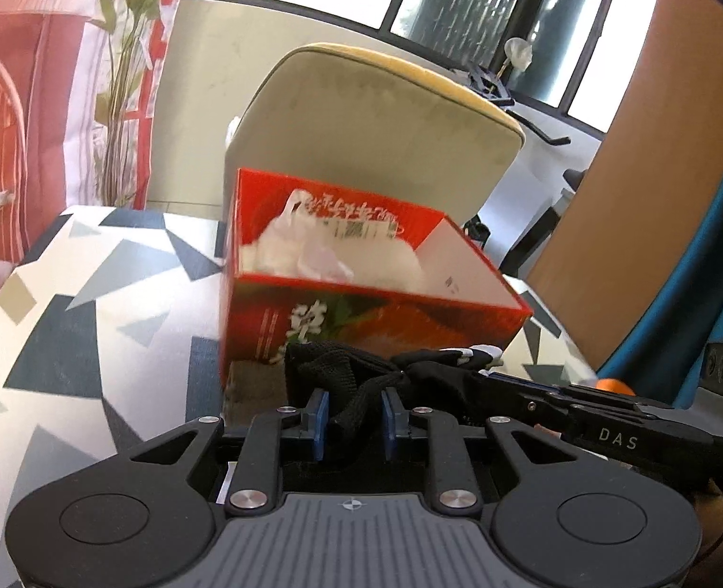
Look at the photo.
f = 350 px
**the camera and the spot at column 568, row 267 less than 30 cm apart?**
no

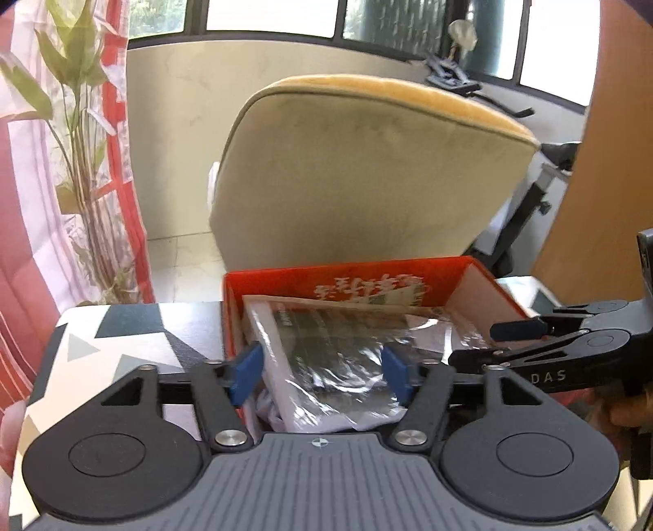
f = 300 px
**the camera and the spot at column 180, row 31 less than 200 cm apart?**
yes

